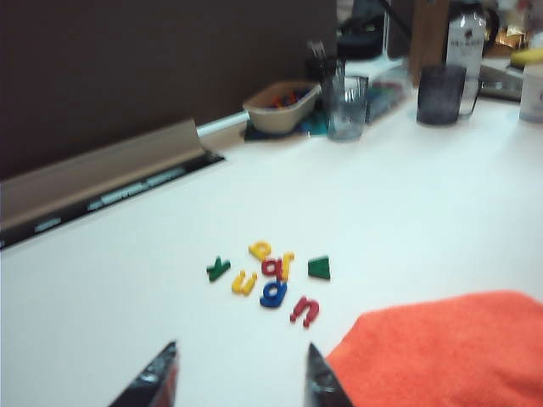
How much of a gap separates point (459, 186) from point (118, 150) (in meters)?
0.522

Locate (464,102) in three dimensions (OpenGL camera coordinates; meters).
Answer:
(0.380, 0.210, -0.793)

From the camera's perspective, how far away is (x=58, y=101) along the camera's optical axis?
58.6cm

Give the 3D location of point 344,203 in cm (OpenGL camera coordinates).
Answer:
(8.8, 0.2, -51.9)

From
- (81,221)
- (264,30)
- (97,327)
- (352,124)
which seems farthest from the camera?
(264,30)

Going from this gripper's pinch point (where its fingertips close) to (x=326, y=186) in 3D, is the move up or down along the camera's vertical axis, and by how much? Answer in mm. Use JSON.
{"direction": "up", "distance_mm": 64}

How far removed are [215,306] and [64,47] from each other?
1.480 ft

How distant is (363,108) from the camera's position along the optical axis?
675 millimetres

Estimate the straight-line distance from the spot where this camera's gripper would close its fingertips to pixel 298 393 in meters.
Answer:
0.232

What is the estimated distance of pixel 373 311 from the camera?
1.107 ft

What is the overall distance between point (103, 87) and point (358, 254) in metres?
0.480

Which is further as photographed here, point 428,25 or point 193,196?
point 428,25

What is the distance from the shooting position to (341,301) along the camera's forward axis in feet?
1.225

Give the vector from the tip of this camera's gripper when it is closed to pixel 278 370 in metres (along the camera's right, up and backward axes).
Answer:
(0.009, -0.099, -0.222)

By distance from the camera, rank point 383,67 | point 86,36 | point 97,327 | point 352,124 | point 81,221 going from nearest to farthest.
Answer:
1. point 97,327
2. point 81,221
3. point 86,36
4. point 352,124
5. point 383,67

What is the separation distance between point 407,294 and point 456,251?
0.089 metres

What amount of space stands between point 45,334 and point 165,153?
0.378m

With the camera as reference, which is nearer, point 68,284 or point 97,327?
point 97,327

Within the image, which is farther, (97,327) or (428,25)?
(428,25)

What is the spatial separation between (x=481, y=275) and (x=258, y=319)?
0.737ft

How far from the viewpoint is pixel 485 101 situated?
31.05 inches

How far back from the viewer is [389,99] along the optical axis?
30.72 inches

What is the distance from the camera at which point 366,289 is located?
1.258 ft

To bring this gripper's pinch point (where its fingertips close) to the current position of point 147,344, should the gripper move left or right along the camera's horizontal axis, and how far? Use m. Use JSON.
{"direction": "left", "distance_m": 0.110}

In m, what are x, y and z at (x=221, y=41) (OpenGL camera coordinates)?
(-0.107, 0.303, -0.716)

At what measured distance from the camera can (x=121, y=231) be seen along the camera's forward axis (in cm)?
51.2

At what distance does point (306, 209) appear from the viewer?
515 millimetres
